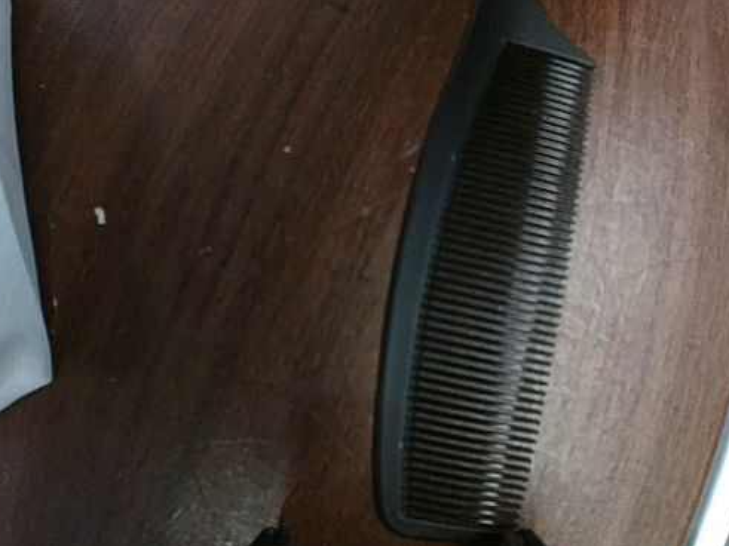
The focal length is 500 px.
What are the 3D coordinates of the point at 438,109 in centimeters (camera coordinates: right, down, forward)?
(1.6, -3.6, 10.6)

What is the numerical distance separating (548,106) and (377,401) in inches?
2.96

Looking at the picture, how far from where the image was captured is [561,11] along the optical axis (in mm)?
108

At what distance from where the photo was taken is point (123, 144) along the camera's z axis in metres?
0.111

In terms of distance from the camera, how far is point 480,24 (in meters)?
0.109

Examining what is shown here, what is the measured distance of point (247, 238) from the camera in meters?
0.105

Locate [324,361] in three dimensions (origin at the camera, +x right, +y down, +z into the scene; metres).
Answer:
(-0.008, 0.018, 0.099)

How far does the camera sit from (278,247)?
0.104m

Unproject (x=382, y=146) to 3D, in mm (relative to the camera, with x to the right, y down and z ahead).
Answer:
(4, -27, 106)

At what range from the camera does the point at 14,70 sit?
119mm

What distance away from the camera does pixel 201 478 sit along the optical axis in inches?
3.84

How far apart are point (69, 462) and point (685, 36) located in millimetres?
191

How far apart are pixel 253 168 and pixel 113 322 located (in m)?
0.047

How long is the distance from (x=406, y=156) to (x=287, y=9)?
5.1cm

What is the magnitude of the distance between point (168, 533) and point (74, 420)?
0.112ft

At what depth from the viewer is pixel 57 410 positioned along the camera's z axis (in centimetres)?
10.2

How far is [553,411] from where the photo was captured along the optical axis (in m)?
0.095
